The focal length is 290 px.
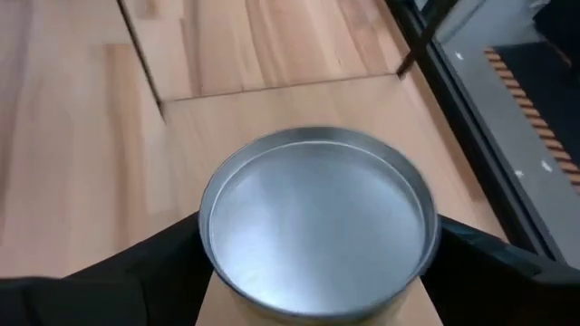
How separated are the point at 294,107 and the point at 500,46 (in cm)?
199.0

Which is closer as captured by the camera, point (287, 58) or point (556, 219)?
point (287, 58)

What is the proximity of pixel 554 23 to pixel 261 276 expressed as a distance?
229.2 centimetres

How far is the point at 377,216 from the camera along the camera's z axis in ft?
0.299

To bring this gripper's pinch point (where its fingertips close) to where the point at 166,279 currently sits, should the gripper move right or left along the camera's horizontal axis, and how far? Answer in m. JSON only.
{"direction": "left", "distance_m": 0.039}

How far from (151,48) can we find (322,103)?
0.593 feet

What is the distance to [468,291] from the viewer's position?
7.4 cm

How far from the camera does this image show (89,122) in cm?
24.3

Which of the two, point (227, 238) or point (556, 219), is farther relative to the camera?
point (556, 219)

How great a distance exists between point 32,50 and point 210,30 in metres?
0.161

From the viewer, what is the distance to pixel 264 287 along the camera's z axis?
0.255 feet

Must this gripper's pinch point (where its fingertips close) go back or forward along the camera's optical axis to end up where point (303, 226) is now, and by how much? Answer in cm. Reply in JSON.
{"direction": "back", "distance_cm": 2.0}

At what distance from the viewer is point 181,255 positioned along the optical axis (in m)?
0.075

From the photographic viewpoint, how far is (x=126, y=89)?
26.2 cm

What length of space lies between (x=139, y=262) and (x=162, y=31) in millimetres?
296

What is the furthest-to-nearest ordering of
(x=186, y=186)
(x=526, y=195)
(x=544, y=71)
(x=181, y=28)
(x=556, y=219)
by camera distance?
(x=544, y=71)
(x=556, y=219)
(x=181, y=28)
(x=526, y=195)
(x=186, y=186)

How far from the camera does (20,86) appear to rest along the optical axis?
248mm

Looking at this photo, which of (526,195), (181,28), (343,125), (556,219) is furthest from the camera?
(556,219)

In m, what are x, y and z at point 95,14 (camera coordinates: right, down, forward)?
(-0.194, -0.150, 0.292)

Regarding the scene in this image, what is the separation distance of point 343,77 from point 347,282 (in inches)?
10.42

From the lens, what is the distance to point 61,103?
0.247 metres

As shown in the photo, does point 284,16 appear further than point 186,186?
Yes

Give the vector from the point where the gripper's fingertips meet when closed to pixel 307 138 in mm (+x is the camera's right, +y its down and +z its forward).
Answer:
(-3, -28, 2)

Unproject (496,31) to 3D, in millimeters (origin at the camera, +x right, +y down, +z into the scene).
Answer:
(1225, -788, 1715)

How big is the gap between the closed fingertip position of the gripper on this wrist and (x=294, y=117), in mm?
126

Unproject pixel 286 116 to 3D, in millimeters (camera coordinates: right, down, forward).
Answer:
(-2, -36, 222)

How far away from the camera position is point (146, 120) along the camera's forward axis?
25.2 cm
